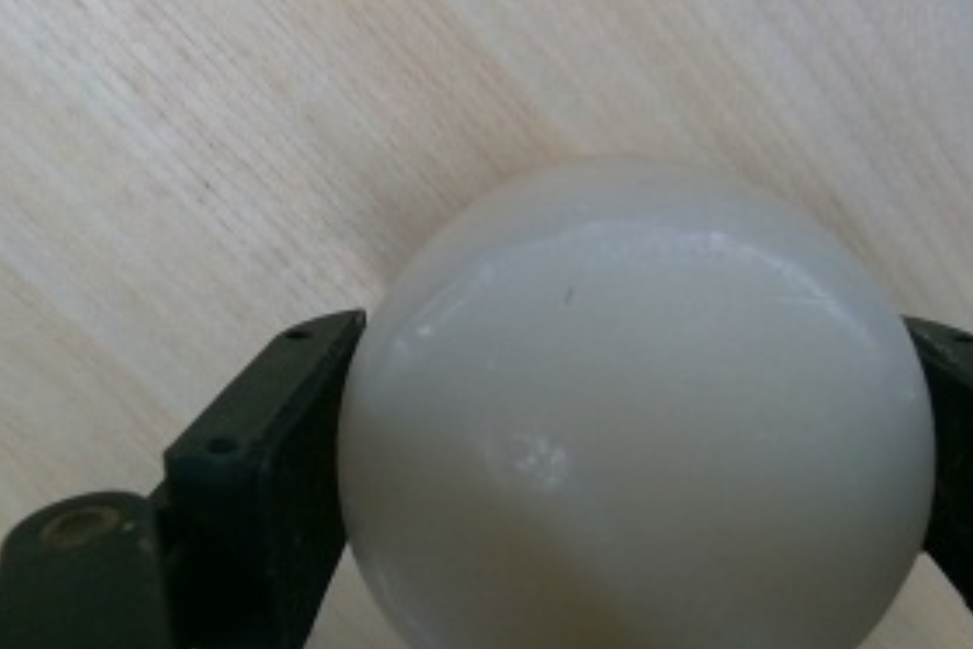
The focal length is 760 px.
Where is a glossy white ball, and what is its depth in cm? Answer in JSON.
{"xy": [639, 434], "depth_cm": 7.5}
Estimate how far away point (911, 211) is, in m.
0.123
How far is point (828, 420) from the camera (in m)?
0.075
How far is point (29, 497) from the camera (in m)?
0.135
